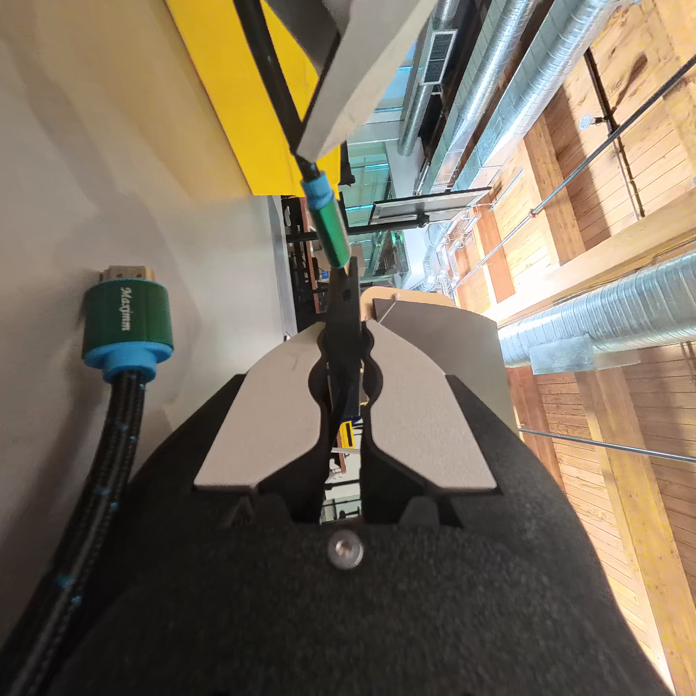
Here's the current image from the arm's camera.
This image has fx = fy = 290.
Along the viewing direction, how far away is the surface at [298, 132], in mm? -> ~92 mm
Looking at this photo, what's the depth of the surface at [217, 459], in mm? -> ~68 mm
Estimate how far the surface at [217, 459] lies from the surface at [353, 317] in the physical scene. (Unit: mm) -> ~68 mm
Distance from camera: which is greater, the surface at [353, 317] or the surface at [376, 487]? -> the surface at [353, 317]
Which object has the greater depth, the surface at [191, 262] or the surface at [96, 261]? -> the surface at [191, 262]
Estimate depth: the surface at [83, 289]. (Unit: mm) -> ~85 mm
